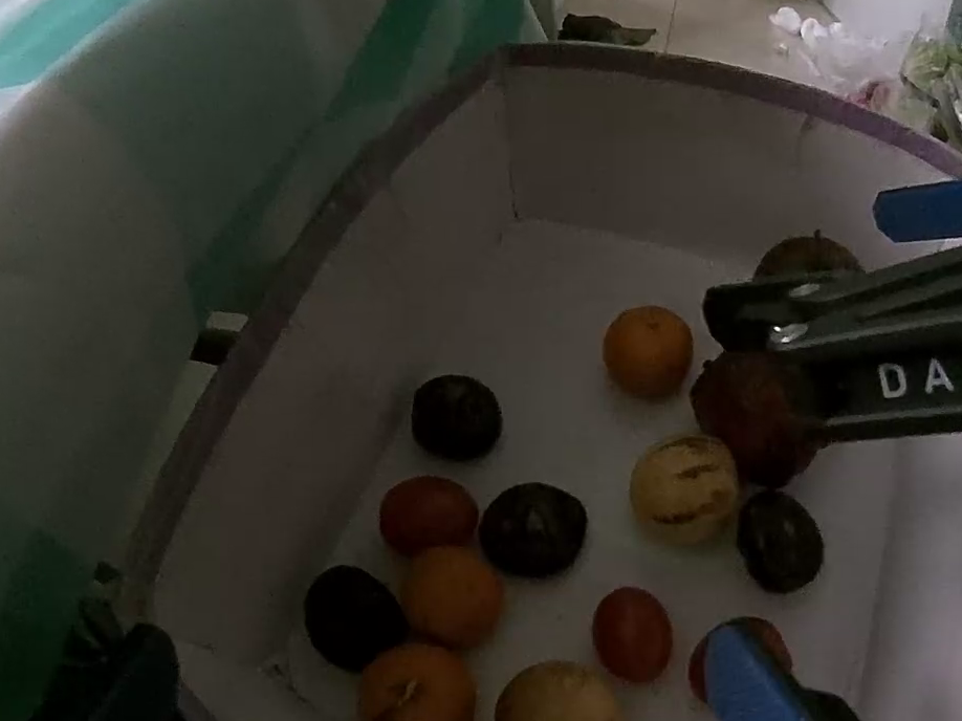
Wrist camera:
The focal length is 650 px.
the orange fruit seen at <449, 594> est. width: 3.9 centimeters
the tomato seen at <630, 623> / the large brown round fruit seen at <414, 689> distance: 8.5 centimeters
